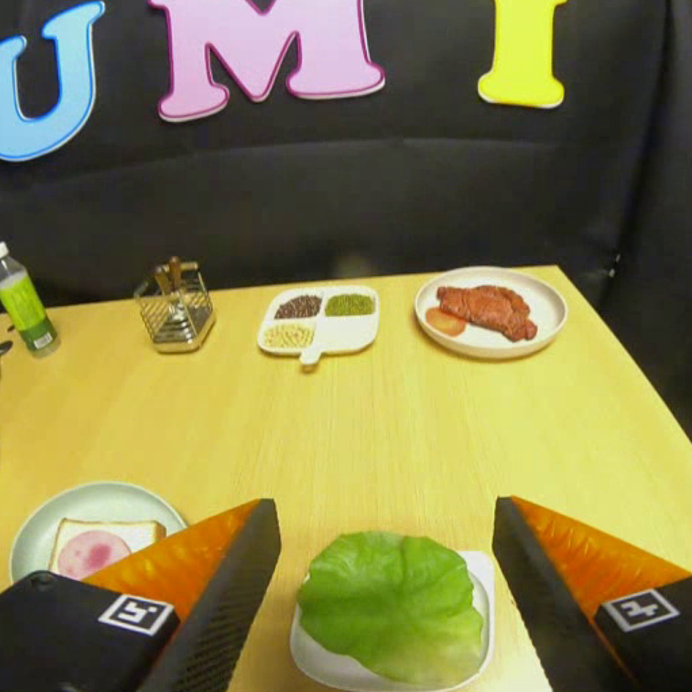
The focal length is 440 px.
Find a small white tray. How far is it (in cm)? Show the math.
Pixel: (343, 332)
Edge pixels: (258, 330), (378, 321)
Size in the image = √((378 - 258)² + (330 - 321)²) = 120 px
Real size ≈ 16.0 cm
Distance from the camera = focal length × real size / size in the image = 440 × 16.0 / 120 = 58.7 cm
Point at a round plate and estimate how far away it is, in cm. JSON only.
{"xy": [481, 341], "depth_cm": 52.1}
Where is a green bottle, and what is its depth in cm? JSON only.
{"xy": [18, 294], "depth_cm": 50.5}
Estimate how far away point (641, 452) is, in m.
0.366
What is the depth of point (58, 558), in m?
0.229
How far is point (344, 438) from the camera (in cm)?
41.8
